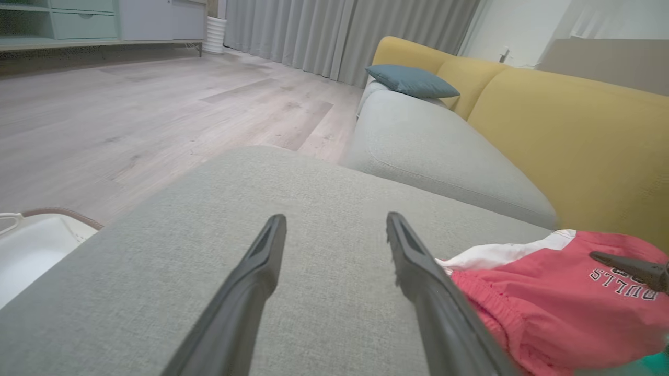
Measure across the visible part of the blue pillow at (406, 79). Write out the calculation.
Actual span ≈ 66.6 cm
Edge pixels: (365, 69), (459, 93)
Apparent span = √((459 - 365)² + (93 - 69)²) = 97 px
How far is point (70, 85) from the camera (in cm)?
128.4
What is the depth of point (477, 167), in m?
0.686
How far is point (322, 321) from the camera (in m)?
0.203
